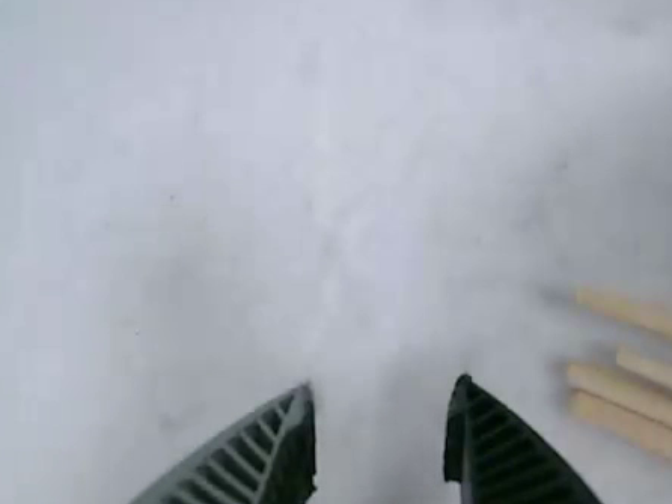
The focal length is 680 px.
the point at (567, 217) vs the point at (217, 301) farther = point at (217, 301)
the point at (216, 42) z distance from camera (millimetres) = 220
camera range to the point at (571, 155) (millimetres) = 162
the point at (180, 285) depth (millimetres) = 187
